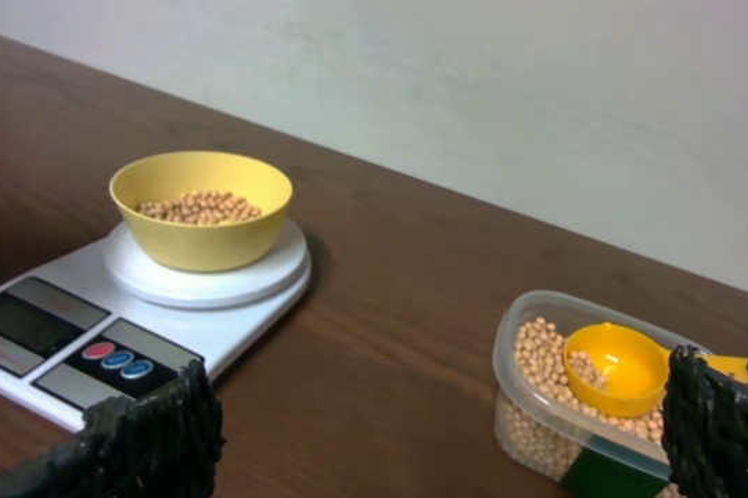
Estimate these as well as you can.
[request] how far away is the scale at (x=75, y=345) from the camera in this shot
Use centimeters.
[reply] 26.3
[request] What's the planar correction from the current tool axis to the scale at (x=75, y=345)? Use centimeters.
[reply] left by 21.1, then down by 9.1
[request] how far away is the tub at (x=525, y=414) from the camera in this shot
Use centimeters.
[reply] 25.4
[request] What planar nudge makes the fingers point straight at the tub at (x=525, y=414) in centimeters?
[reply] right by 5.3, then down by 12.1
